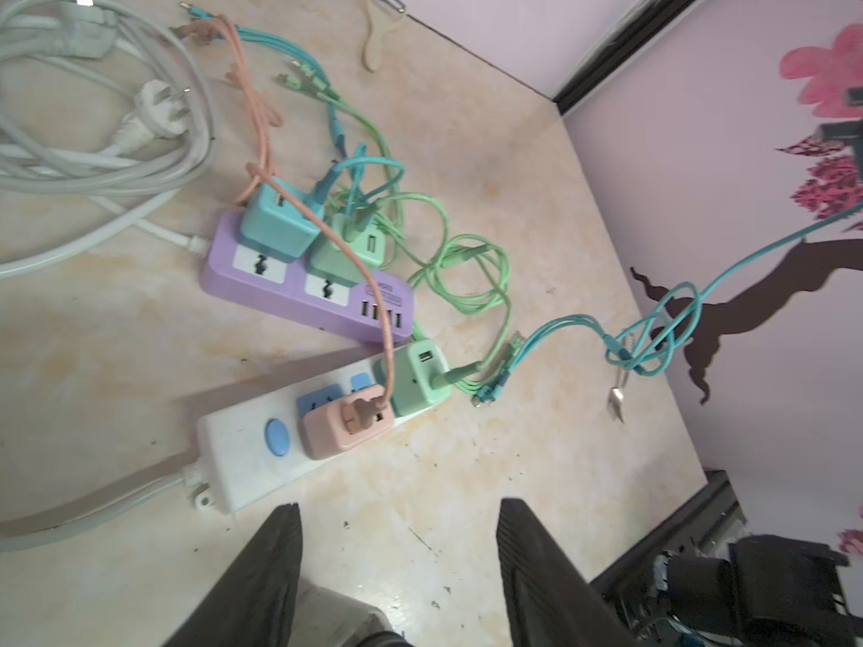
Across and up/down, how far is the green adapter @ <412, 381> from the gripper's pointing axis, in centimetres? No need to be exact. 1 cm right, 7 cm down
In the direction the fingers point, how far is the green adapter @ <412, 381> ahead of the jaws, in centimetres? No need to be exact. Approx. 14 cm
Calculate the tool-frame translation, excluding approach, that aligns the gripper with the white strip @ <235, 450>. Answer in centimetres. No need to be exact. 9 cm left, 7 cm down
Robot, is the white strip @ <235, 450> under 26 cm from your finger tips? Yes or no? Yes
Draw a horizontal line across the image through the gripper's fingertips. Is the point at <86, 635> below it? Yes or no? Yes
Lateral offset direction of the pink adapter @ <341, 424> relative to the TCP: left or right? Left
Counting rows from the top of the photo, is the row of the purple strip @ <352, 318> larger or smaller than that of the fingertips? Smaller
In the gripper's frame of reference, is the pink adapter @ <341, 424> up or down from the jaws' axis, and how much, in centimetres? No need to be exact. 6 cm down
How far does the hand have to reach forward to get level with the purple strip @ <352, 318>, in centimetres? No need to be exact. Approx. 19 cm
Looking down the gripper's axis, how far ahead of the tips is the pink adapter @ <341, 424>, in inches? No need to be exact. Approx. 4 in
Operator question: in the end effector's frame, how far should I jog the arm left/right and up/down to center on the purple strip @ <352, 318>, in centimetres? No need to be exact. 3 cm left, 5 cm down
